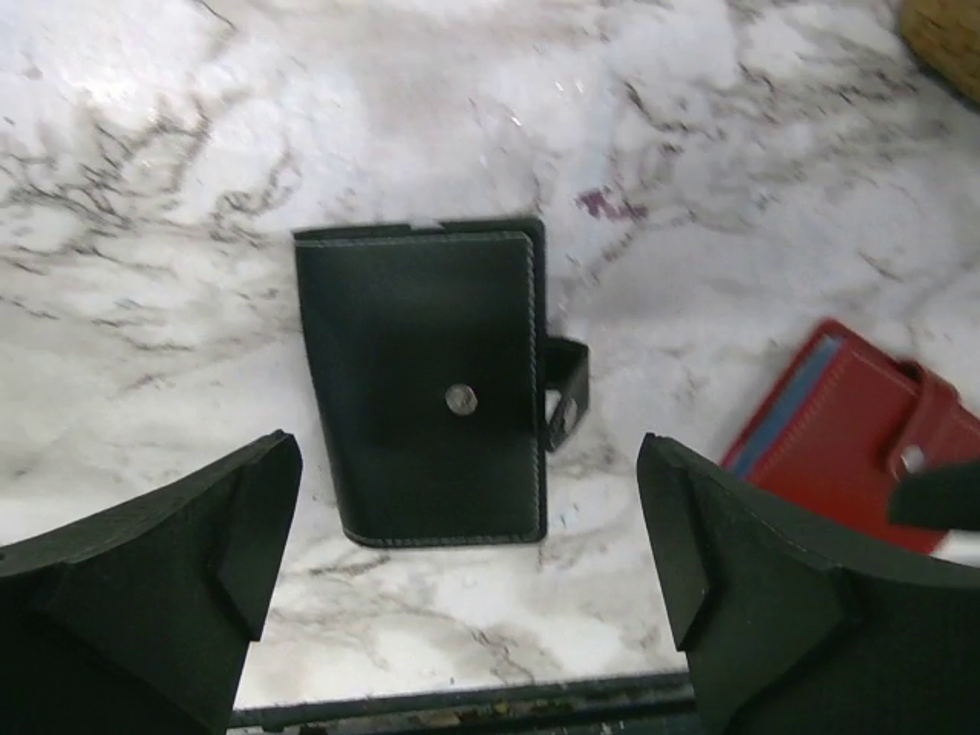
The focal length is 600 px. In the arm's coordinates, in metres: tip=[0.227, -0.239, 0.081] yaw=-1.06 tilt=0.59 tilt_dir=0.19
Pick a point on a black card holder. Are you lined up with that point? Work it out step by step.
Black card holder: at (437, 363)
Going straight down, the gripper lands at: (448, 400)
Gap right in the picture ≈ -0.003 m
Gap up in the picture ≈ 0.012 m
Picture right, in the arm's axes = (cos(yaw), sin(yaw)) = (cos(-1.06), sin(-1.06)) = (0.489, -0.872)
Picture up, in the arm's axes = (-sin(yaw), cos(yaw)) = (0.872, 0.489)
Move = gap right * picture right + gap up * picture up = -0.003 * (0.489, -0.872) + 0.012 * (0.872, 0.489) = (0.009, 0.008) m
Target = tip + move = (0.227, -0.239) + (0.009, 0.008) = (0.236, -0.231) m
Length of the move = sqrt(0.009^2 + 0.008^2) = 0.012 m
Lined up (within 0.02 m)? 0.012 < 0.02, so yes
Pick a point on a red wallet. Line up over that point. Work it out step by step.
Red wallet: at (855, 417)
Going straight down, the gripper lands at: (448, 400)
Gap right in the picture ≈ 0.153 m
Gap up in the picture ≈ -0.021 m
Picture right, in the arm's axes = (cos(yaw), sin(yaw)) = (cos(-1.06), sin(-1.06)) = (0.489, -0.872)
Picture up, in the arm's axes = (-sin(yaw), cos(yaw)) = (0.872, 0.489)
Move = gap right * picture right + gap up * picture up = 0.153 * (0.489, -0.872) + (-0.021) * (0.872, 0.489) = (0.057, -0.144) m
Target = tip + move = (0.227, -0.239) + (0.057, -0.144) = (0.284, -0.383) m
Length of the move = sqrt(0.057^2 + (-0.144)^2) = 0.155 m
Lined up before the move (within 0.02 m)? 0.155 >= 0.02, so no
